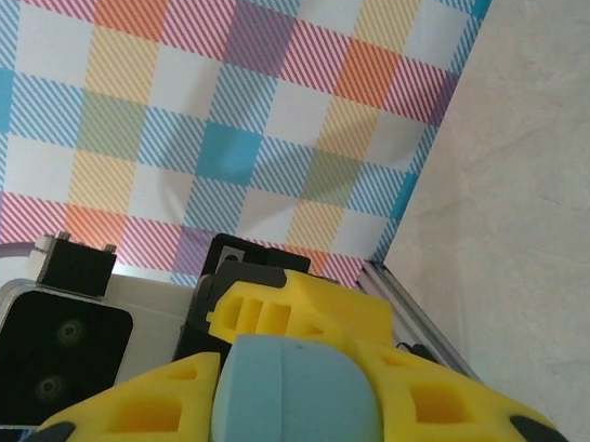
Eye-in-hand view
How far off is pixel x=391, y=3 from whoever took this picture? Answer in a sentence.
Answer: The estimated depth of pixel x=391, y=3 from the camera is 0.620 metres.
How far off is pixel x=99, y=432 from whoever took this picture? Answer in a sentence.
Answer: The estimated depth of pixel x=99, y=432 from the camera is 0.060 metres.
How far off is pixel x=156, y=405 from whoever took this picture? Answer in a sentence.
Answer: The estimated depth of pixel x=156, y=405 from the camera is 0.071 metres.
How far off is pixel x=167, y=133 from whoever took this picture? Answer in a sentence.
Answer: The estimated depth of pixel x=167, y=133 from the camera is 0.618 metres.
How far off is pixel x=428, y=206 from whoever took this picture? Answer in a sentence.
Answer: The estimated depth of pixel x=428, y=206 from the camera is 0.642 metres.
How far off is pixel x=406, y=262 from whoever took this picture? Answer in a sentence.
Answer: The estimated depth of pixel x=406, y=262 from the camera is 0.668 metres.
